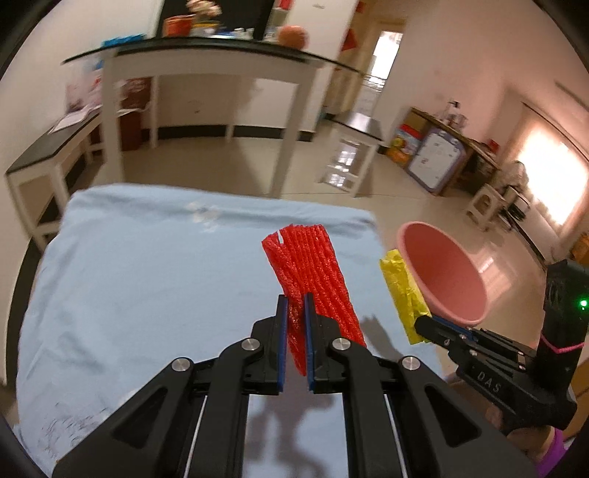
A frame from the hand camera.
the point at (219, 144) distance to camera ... 153.4 centimetres
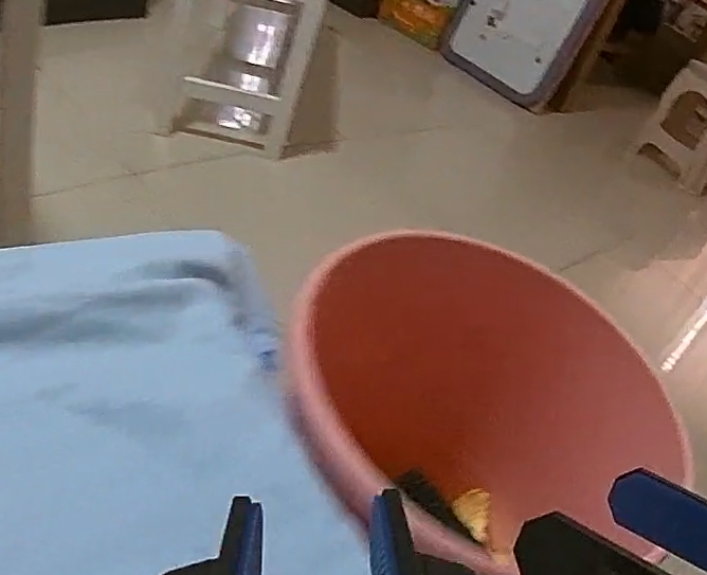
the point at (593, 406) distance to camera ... 37.2 centimetres
